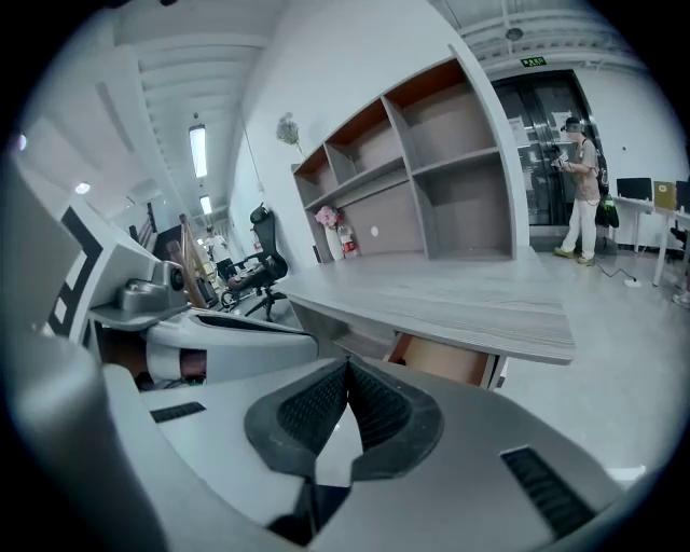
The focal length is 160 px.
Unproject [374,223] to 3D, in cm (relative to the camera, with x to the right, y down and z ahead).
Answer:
(12.6, -25.7, 74.5)

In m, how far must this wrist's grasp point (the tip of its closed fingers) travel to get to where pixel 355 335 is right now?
0.866

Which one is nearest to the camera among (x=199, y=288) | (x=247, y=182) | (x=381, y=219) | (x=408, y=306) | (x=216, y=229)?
(x=408, y=306)

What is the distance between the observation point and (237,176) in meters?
2.110

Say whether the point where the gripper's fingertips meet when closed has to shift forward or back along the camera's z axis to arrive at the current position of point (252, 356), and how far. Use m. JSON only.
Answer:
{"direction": "back", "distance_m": 0.029}

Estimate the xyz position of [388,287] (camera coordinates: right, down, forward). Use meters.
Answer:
(0.101, 0.024, 0.399)

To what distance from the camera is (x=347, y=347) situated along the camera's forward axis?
84.7cm

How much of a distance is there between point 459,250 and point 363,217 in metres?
0.464

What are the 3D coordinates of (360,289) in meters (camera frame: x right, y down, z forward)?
(0.034, 0.032, 0.438)

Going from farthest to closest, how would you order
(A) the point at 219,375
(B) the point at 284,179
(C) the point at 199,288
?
(C) the point at 199,288
(B) the point at 284,179
(A) the point at 219,375

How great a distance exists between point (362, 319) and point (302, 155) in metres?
0.970

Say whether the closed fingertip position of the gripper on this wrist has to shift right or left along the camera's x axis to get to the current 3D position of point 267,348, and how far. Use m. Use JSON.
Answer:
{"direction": "left", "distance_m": 0.040}

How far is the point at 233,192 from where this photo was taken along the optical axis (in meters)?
2.642

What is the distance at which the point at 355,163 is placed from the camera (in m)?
0.662

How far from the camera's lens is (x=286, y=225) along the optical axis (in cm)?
146.6

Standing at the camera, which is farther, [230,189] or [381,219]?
[230,189]

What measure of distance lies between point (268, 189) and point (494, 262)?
182.8 centimetres

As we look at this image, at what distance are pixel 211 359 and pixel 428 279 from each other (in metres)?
0.405

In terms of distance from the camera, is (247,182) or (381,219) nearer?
(381,219)

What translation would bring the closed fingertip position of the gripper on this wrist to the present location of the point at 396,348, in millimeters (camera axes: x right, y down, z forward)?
(107, 95, 209)

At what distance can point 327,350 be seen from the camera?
0.962 meters

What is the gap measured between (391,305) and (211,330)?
0.971 feet

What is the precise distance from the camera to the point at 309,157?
0.661m

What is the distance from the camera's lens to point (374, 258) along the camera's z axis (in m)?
0.722

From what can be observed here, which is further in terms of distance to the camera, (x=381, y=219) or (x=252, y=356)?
(x=381, y=219)

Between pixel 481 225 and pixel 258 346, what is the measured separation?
0.632 meters

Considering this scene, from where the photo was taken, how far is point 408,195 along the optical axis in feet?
1.866
